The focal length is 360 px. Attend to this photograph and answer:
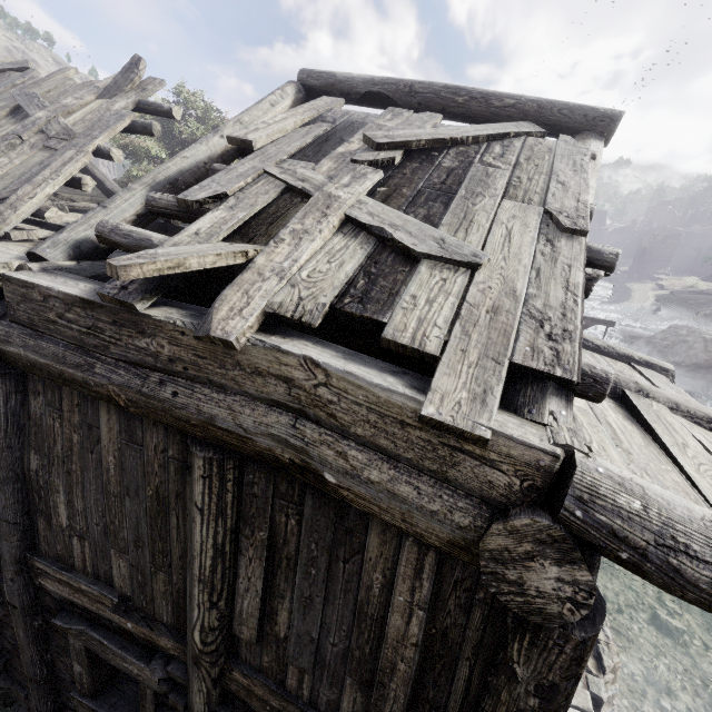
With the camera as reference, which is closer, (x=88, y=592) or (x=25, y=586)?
(x=88, y=592)

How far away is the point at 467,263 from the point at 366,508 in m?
1.85

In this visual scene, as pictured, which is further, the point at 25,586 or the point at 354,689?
the point at 25,586

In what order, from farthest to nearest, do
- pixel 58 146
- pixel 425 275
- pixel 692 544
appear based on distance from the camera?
pixel 58 146 > pixel 425 275 > pixel 692 544

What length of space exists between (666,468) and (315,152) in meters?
4.43

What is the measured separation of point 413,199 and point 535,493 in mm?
2771

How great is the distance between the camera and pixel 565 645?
1869mm

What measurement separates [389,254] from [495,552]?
7.00ft

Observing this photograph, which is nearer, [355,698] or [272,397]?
[272,397]

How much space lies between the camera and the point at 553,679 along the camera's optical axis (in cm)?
194

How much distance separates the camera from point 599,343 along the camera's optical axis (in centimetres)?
547

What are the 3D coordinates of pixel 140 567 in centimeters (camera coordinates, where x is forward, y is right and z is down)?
(328, -199, 195)

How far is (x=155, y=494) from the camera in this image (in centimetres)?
294

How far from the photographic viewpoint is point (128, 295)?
2.45 m

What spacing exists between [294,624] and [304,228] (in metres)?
3.10

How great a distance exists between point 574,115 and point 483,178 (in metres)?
2.63

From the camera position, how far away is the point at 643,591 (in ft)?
29.8

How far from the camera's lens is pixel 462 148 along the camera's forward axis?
431cm

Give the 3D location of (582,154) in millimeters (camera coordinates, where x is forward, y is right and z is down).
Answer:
(4145, 2636, -2351)

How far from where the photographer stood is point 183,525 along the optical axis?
9.58ft

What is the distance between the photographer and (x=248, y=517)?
2600mm

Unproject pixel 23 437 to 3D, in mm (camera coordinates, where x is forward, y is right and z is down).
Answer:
(3379, -3152, 776)

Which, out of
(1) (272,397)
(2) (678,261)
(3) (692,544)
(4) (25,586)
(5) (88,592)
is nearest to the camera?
(3) (692,544)
